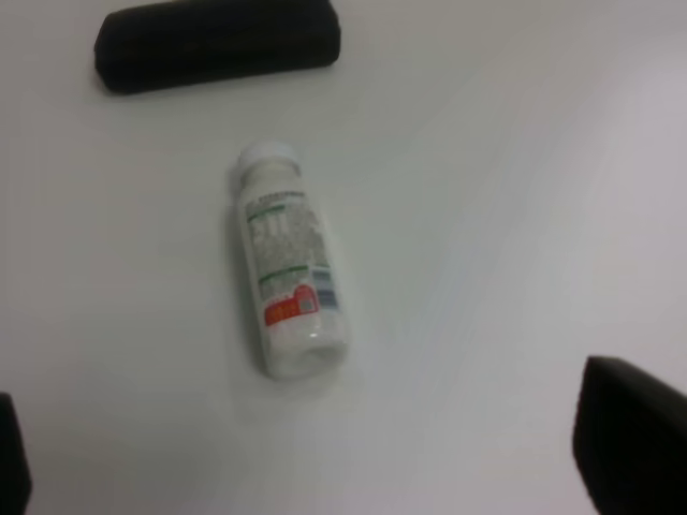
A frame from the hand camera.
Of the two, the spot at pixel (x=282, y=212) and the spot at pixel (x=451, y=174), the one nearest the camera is the spot at pixel (x=282, y=212).
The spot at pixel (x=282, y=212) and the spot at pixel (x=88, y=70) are 8.9 inches apart.
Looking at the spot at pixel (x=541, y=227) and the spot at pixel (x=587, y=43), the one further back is the spot at pixel (x=587, y=43).
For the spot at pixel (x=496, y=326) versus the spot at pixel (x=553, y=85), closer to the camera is the spot at pixel (x=496, y=326).
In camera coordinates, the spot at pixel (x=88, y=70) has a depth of 19.3 inches.
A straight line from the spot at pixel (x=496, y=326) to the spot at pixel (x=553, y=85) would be 7.7 inches long.
